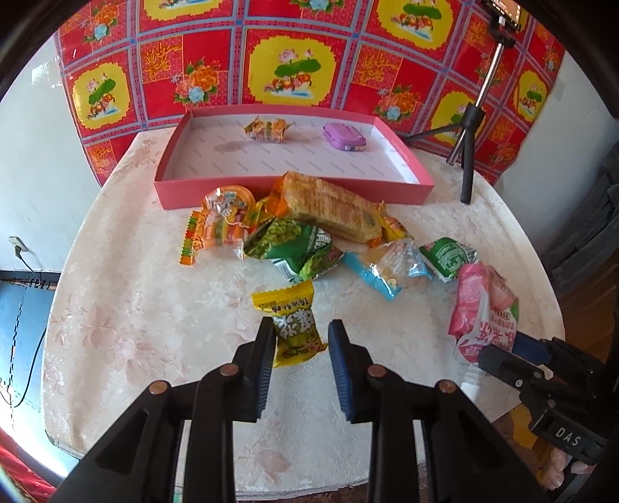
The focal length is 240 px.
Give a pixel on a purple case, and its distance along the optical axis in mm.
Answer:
(344,137), 263 mm

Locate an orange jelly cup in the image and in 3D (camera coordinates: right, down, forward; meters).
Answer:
(228, 205), at (-0.054, -0.044, 0.171)

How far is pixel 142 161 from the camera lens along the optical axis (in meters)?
0.22

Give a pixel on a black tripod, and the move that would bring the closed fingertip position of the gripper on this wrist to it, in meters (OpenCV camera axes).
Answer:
(468,155), offset (0.245, -0.191, 0.120)

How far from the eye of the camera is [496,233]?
0.25m

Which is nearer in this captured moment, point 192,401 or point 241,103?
point 192,401

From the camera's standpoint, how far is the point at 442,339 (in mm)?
158

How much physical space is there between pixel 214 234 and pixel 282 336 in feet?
0.28

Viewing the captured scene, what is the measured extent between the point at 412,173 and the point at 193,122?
0.962 feet

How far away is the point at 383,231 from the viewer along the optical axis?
0.610 ft

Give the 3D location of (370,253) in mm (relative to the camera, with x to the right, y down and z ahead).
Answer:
(52, -7, 168)

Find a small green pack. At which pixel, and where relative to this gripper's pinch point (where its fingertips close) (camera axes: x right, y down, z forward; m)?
(447, 257), offset (0.119, -0.039, 0.033)

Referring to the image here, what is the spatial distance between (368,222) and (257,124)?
180 millimetres

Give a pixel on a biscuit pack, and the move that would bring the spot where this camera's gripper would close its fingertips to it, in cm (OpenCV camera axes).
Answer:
(329, 209), offset (2.2, -7.3, 3.4)

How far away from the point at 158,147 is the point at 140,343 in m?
0.24

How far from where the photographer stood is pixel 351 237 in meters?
0.18

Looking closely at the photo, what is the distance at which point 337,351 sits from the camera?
93 mm

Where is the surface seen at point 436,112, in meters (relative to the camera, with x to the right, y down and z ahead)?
(0.224, -0.246, 0.280)

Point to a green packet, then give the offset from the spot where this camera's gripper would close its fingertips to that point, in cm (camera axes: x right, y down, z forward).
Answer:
[298, 248], offset (0.0, -4.4, 1.5)

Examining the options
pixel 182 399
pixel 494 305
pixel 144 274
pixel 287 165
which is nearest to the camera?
pixel 182 399

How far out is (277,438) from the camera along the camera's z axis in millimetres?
109

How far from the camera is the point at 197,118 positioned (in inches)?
10.00

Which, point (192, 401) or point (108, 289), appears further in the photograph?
point (108, 289)
